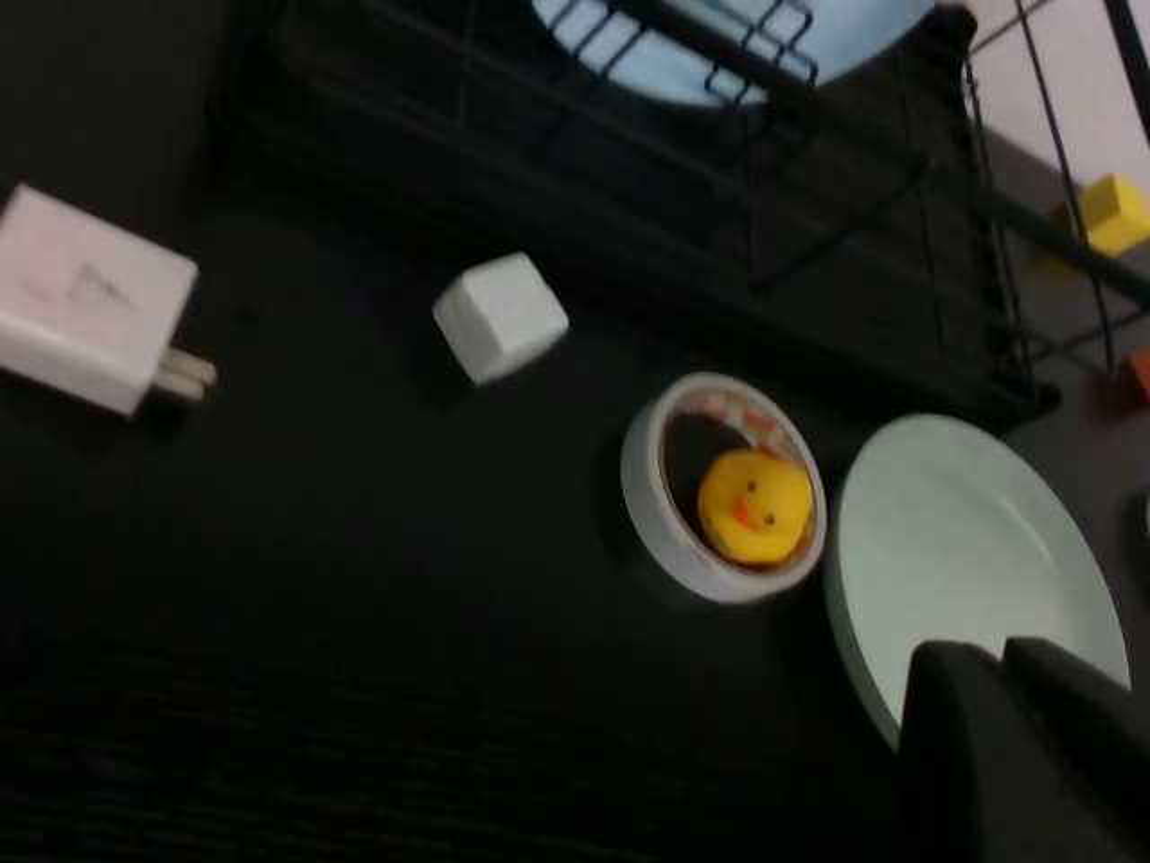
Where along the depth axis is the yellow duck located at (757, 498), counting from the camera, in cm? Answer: Maybe 41.3 cm.
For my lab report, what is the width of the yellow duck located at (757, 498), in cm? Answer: 4.6 cm, roughly.
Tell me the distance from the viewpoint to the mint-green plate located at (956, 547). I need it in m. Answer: Maybe 0.535 m.
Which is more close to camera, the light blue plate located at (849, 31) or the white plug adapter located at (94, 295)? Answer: The white plug adapter is in front.
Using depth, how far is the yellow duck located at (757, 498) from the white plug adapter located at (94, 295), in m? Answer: Roughly 0.239 m in a straight line.
